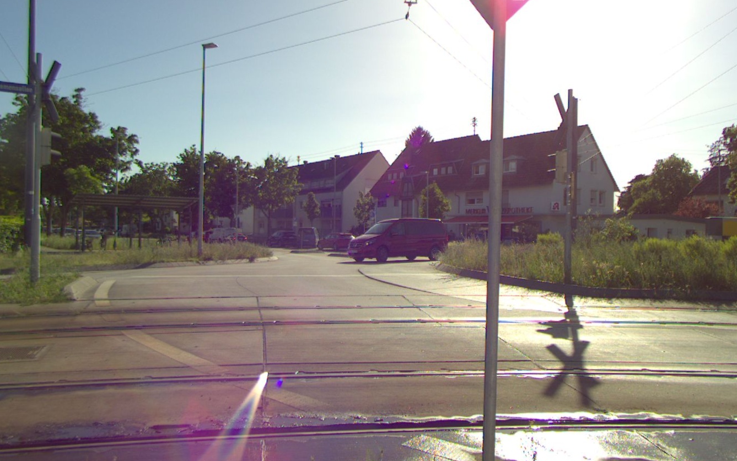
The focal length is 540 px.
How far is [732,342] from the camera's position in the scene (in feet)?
23.2

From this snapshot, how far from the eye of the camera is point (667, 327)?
8.06 m

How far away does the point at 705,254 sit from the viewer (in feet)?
41.0

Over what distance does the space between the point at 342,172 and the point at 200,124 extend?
170ft

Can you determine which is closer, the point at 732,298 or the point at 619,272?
the point at 732,298

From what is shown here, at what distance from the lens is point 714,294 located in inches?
454

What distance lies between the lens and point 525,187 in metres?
47.5

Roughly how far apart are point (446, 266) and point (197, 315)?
851cm

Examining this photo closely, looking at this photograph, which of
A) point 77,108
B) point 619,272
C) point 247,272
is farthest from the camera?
point 77,108

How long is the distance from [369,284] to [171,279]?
184 inches

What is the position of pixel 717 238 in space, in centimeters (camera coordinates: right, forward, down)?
(882, 1373, 18)

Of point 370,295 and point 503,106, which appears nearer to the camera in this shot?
point 503,106

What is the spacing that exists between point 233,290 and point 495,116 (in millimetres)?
9332

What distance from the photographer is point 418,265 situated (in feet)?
55.2

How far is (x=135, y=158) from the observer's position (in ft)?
158

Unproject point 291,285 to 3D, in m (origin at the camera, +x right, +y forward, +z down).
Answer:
(-1.70, 11.95, 1.17)

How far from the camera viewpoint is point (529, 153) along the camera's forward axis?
1945 inches

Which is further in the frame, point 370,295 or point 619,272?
point 619,272

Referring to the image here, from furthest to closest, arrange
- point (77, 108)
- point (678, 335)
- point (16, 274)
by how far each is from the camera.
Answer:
point (77, 108)
point (16, 274)
point (678, 335)

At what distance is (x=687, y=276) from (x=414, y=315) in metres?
7.28

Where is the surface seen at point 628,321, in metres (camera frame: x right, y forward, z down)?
(4.04, 8.45, 1.35)

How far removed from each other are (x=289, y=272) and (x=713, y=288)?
32.8ft

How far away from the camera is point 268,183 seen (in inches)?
2670
